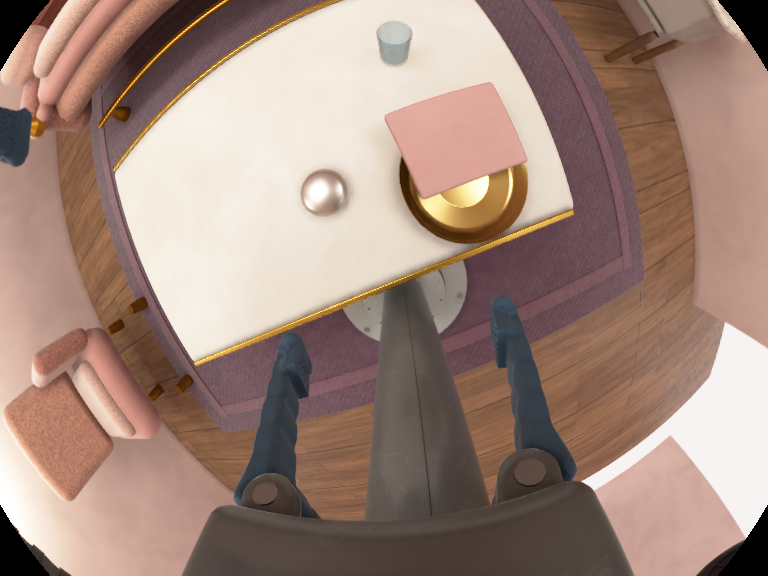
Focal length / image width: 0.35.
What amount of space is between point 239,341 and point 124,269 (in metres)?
1.33

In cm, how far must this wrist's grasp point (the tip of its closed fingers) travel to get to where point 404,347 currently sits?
33.0

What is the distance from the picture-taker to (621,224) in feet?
3.17

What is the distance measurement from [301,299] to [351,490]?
1.83 m

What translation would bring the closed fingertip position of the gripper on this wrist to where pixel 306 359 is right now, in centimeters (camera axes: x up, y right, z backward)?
(-1.6, -6.1, 0.3)

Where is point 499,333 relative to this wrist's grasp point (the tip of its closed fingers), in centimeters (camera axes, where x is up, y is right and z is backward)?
(0.8, 5.2, 4.5)

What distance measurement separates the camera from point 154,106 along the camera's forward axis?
0.83 metres

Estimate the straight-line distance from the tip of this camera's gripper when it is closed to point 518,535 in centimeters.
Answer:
14.5

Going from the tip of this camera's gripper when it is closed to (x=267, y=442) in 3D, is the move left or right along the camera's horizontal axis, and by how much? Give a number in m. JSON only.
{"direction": "left", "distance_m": 0.053}

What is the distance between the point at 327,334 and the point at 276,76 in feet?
3.40

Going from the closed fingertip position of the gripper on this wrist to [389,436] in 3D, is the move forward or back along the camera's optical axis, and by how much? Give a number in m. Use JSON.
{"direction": "forward", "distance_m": 0.127}

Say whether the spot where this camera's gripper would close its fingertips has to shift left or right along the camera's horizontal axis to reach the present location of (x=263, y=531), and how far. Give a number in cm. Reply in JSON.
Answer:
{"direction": "left", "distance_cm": 3.6}

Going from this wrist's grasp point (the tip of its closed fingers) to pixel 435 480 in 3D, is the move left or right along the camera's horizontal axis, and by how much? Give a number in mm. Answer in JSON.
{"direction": "right", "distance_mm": 44}

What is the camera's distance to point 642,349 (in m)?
1.22

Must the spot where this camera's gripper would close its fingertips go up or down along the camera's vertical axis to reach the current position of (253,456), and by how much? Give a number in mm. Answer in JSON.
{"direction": "down", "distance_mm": 30}

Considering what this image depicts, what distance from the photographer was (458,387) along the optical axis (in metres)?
1.29

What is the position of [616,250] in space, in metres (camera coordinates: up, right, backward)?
(0.199, 1.234, -1.020)

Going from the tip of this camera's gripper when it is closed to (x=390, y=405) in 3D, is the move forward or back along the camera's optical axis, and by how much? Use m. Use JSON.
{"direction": "forward", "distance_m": 0.184}

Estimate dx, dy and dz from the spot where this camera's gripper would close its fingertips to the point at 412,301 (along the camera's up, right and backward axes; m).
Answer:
(-0.005, 0.069, -0.546)

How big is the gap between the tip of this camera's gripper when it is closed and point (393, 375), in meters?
0.27
